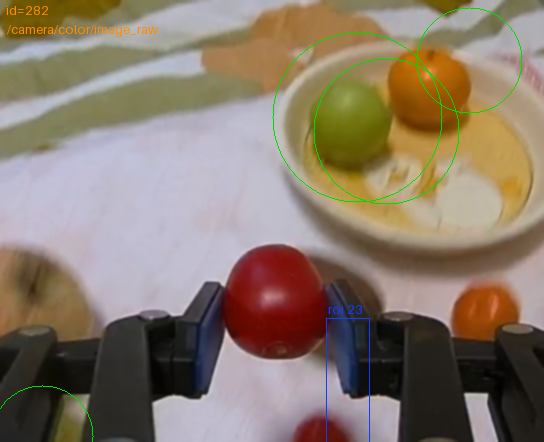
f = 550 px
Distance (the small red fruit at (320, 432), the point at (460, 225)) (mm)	164
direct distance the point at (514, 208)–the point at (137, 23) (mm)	682
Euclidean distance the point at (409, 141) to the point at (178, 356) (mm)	305
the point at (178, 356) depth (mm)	108
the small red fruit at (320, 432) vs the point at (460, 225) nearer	small red fruit at (320, 432)
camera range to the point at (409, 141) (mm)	378
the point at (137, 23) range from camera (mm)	813
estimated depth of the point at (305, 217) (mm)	343
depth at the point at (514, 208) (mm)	333
